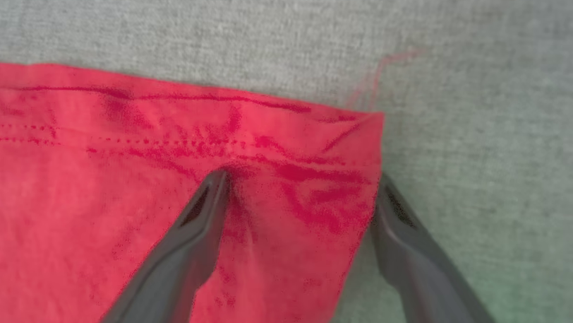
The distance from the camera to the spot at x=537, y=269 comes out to 8.7 cm.
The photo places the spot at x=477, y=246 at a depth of 9.1 cm.
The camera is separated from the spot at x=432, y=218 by 9.4 cm.
